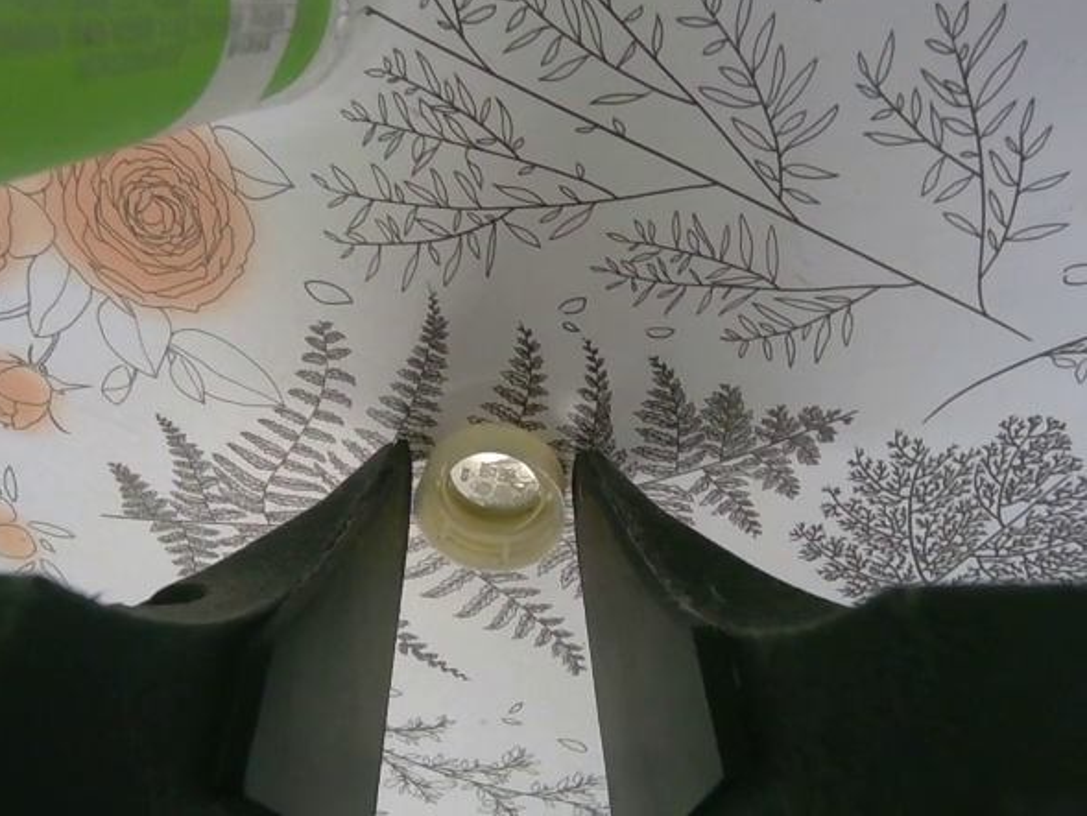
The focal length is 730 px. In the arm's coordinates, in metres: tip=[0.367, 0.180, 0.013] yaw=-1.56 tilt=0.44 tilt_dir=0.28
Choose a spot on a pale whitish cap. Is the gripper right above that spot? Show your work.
Pale whitish cap: at (489, 506)
Going straight down, the gripper lands at: (491, 463)
Gap right in the picture ≈ 0.000 m
Gap up in the picture ≈ -0.008 m
Picture right, in the arm's axes = (cos(yaw), sin(yaw)) = (cos(-1.56), sin(-1.56)) = (0.011, -1.000)
Picture up, in the arm's axes = (-sin(yaw), cos(yaw)) = (1.000, 0.011)
Move = gap right * picture right + gap up * picture up = 0.000 * (0.011, -1.000) + (-0.008) * (1.000, 0.011) = (-0.008, 0.000) m
New position = tip + move = (0.367, 0.180) + (-0.008, 0.000) = (0.359, 0.180) m
Distance to move = sqrt((-0.008)^2 + 0.000^2) = 0.008 m
Lined up (within 0.02 m)? 0.008 < 0.02, so yes
